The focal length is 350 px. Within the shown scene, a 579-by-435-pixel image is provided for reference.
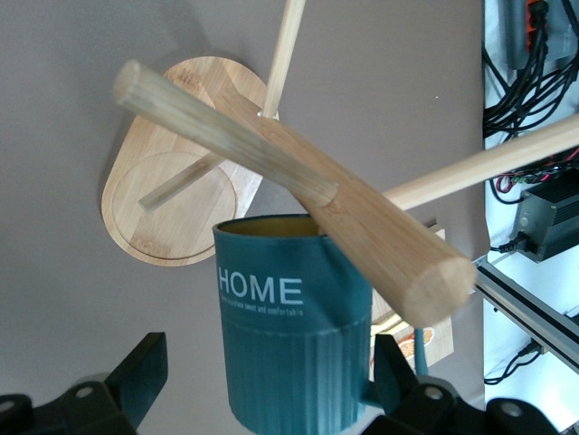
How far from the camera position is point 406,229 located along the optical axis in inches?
3.91

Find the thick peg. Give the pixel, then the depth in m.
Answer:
(362, 227), 0.107 m

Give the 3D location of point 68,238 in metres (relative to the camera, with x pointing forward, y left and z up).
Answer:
(0.337, 0.217, -0.017)

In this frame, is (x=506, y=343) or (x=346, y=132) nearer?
(x=346, y=132)

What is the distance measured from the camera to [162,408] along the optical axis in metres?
0.49

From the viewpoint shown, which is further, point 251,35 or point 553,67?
point 553,67

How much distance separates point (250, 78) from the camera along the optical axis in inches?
12.52

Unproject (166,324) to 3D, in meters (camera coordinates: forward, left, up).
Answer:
(0.427, 0.153, -0.126)

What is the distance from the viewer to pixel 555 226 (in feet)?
1.79

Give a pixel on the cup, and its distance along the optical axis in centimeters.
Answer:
(290, 335), 14.5 centimeters

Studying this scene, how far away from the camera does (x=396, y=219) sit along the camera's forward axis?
0.341ft

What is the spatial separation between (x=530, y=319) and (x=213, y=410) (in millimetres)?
493

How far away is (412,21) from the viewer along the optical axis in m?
0.36

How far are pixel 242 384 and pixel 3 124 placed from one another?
0.28m

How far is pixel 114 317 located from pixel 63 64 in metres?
0.26

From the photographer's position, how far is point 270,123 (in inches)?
7.96

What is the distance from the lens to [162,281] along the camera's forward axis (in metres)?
0.40

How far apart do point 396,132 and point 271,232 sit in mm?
295

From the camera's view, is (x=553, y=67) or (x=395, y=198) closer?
(x=395, y=198)
